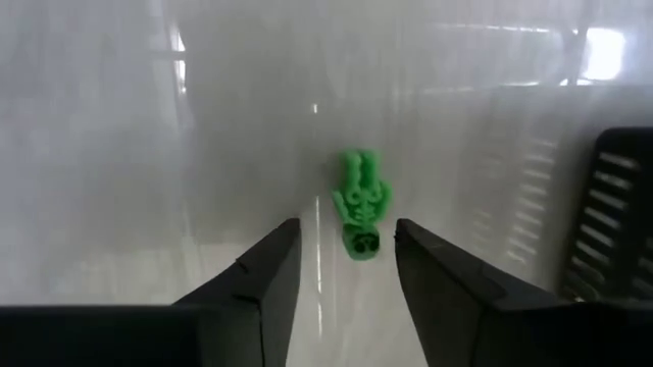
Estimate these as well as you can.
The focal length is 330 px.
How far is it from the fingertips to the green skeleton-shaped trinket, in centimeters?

1.3 centimetres.

